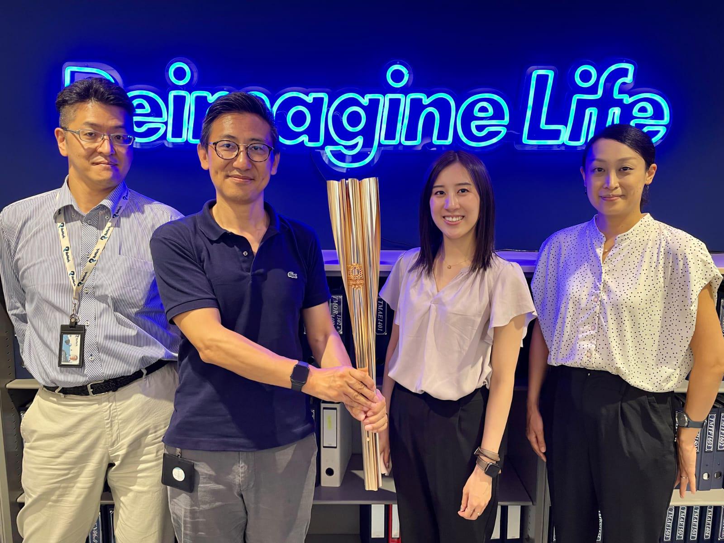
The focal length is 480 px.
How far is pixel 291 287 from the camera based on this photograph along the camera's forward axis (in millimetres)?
1380

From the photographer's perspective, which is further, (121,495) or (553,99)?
(553,99)

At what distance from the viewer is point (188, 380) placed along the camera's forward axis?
134cm

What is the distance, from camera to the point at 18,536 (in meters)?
2.08

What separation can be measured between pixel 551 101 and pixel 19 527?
2.93 metres

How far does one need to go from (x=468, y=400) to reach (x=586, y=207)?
1.51m

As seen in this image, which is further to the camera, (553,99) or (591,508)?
(553,99)

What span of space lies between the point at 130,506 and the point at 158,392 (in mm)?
391

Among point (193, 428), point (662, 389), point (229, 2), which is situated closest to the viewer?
point (193, 428)

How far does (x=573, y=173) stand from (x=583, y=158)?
88 centimetres

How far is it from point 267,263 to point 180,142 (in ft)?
4.66

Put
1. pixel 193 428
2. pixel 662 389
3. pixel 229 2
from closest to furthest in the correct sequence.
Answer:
pixel 193 428, pixel 662 389, pixel 229 2

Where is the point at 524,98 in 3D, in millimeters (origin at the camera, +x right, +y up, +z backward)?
(827, 880, -2430)

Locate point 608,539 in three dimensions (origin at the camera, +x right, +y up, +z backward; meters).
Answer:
(0.81, -0.88, -1.58)

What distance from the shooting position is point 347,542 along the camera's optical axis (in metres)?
2.46

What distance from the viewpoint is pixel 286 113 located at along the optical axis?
2.43 m

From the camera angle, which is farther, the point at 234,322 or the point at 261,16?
the point at 261,16

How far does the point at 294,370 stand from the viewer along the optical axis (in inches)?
48.6

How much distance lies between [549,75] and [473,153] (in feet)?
1.71

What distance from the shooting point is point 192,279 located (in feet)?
4.16

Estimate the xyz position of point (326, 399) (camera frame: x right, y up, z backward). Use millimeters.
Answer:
(-93, -335, -1253)

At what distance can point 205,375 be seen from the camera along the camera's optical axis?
1.33m

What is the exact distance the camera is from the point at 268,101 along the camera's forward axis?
2.41m
